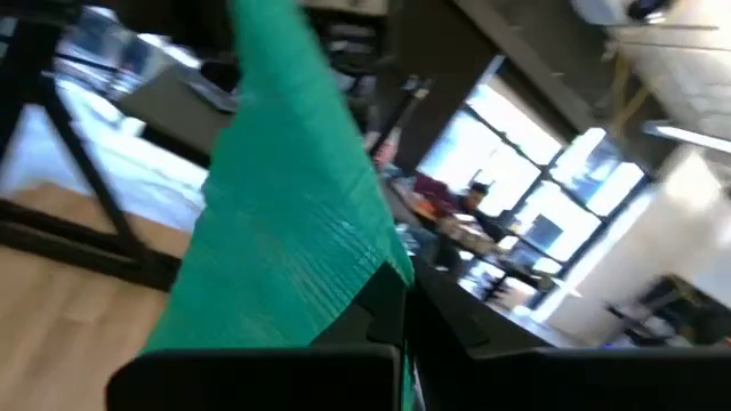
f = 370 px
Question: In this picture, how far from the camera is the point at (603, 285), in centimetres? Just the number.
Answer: 419.1

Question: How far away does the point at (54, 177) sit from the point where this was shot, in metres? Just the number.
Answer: 0.646

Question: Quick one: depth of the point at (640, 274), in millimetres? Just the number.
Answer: 4055

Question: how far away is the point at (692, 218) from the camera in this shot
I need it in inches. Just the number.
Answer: 152.0

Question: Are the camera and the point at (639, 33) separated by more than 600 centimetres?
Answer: Nope

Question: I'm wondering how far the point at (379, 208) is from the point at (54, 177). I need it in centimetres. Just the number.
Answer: 78.4

